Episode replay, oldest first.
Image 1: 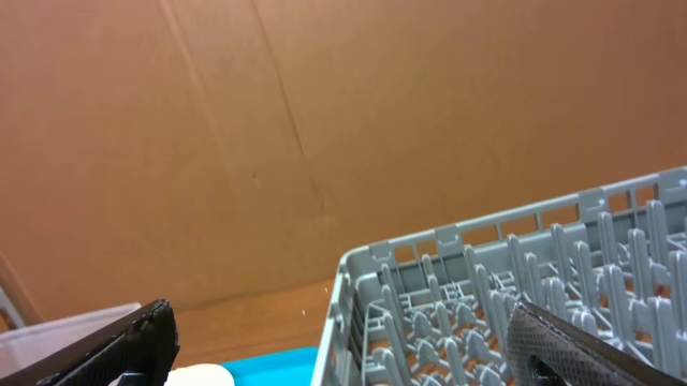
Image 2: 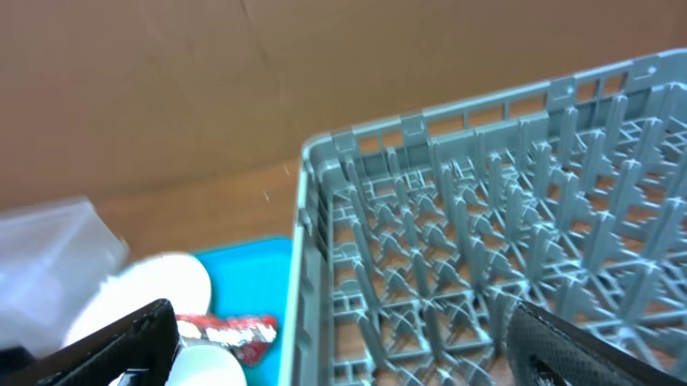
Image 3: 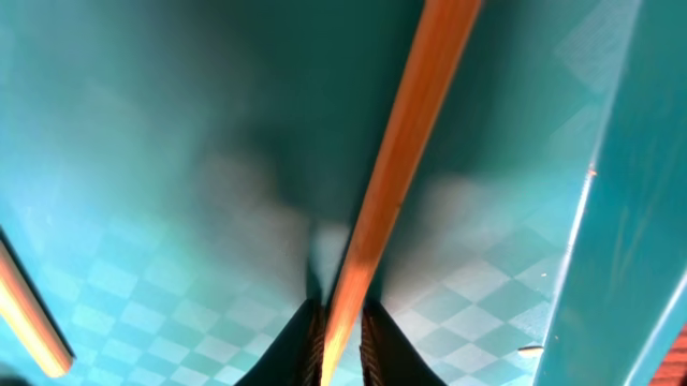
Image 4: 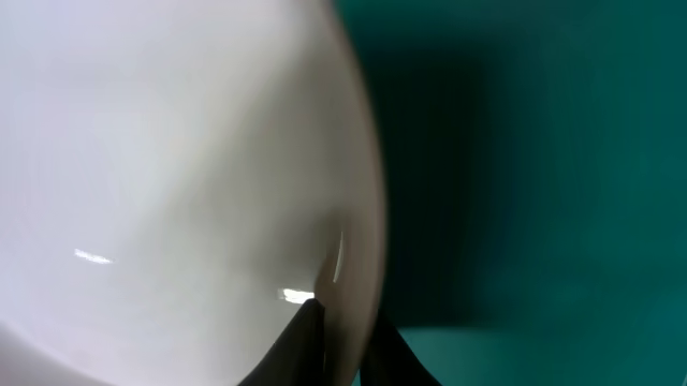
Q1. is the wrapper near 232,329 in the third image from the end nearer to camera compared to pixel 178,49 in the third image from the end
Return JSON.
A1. {"estimate": true}

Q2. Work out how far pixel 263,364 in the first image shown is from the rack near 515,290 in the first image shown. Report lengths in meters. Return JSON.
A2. {"estimate_m": 0.34}

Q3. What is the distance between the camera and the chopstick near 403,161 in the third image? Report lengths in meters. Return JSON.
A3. {"estimate_m": 0.07}

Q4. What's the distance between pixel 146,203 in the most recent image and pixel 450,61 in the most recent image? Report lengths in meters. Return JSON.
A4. {"estimate_m": 0.10}

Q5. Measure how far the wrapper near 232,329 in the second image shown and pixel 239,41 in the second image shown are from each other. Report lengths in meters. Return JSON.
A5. {"estimate_m": 0.41}

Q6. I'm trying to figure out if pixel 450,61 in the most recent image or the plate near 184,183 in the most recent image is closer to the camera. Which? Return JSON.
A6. {"estimate": "pixel 450,61 in the most recent image"}

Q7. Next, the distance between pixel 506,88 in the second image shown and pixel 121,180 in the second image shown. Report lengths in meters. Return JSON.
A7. {"estimate_m": 0.74}

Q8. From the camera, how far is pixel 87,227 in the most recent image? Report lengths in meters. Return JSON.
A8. {"estimate_m": 0.12}

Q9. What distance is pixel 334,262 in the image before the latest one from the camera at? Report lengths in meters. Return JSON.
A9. {"estimate_m": 0.09}

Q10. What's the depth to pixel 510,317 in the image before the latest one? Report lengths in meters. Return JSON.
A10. {"estimate_m": 0.09}

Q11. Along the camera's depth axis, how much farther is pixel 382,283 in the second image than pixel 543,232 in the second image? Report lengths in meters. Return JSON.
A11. {"estimate_m": 0.10}

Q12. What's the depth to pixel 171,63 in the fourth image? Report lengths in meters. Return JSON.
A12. {"estimate_m": 0.10}

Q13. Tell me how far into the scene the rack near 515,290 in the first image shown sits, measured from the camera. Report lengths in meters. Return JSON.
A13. {"estimate_m": 0.44}

